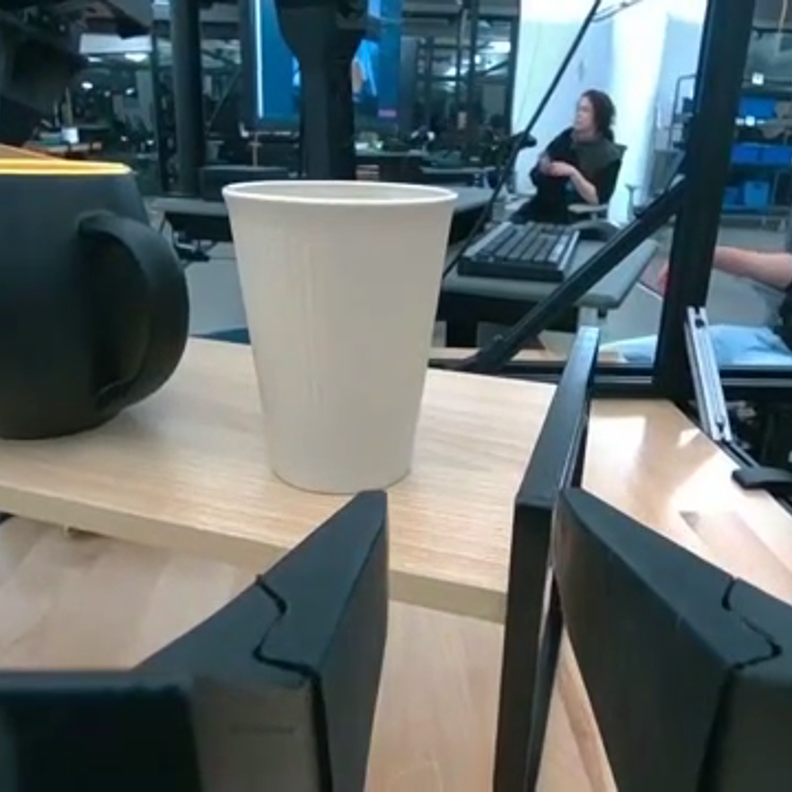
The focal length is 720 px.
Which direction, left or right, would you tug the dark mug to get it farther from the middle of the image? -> Left
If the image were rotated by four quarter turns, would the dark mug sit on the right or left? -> Left
